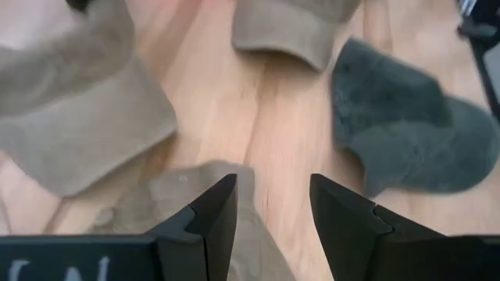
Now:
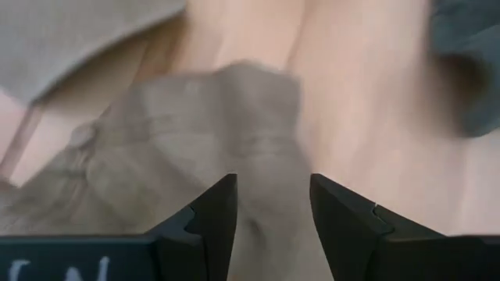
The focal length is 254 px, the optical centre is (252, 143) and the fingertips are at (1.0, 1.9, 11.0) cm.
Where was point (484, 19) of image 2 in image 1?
[361, 127]
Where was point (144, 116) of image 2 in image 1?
[150, 200]
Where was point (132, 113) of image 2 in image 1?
[141, 199]
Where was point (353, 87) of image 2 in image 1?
[289, 170]
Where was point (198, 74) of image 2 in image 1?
[186, 169]
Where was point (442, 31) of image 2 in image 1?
[339, 133]
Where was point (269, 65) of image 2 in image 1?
[232, 162]
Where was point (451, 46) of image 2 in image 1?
[345, 143]
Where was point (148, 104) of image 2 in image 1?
[153, 192]
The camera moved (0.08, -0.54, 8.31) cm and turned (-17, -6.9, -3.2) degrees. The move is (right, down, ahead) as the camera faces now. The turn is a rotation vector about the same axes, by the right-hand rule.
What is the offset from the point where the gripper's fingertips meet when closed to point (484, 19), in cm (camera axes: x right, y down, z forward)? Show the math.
Same point in image 1: (361, 127)
Lens distortion: small
With the camera's turn undone = (361, 127) rotated by (17, 6.9, 3.2) degrees = (411, 52)
Shift in x = 411 − 484 = -73 px
Pixels from centre = 411 − 252 = 159 px
Depth = (focal length × move right − pixels from centre × move ahead) ÷ shift = (254 × 0.08 − 159 × 8.31) ÷ (-73) = (20.32 − 1321.29) ÷ (-73) = -1300.97 ÷ (-73) = 17.8 cm
Right of the camera ≈ 16.5 cm
Down from the camera ≈ -8.8 cm
From the fingertips = (right, down, depth) − fingertips = (16.5, -8.8, 17.8) − (1.0, 1.9, 11.0) = (15.5, -10.7, 6.8) cm
Between the fingers? no
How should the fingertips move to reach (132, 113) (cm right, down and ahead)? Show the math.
Same point in image 1: (141, 199)
Lens distortion: small
With the camera's turn undone = (141, 199) rotated by (17, 6.9, 3.2) degrees = (177, 117)
Shift in x = 177 − 132 = 45 px
Pixels from centre = 177 − 252 = -75 px
Depth = (focal length × move right − pixels from centre × move ahead) ÷ shift = (254 × 0.08 − (-75) × 8.31) ÷ 45 = (20.32 − (-623.25)) ÷ 45 = 643.57 ÷ 45 = 14.3 cm
Right of the camera = (x − centre x) × depth ÷ focal length = (132 − 252) × 14.3 ÷ 254 = -6.8 cm
Down from the camera = (y − centre y) × depth ÷ focal length = (113 − 143) × 14.3 ÷ 254 = -1.7 cm
From the fingertips = (right, down, depth) − fingertips = (-6.8, -1.7, 14.3) − (1.0, 1.9, 11.0) = (-7.8, -3.6, 3.3) cm
Between the fingers? no
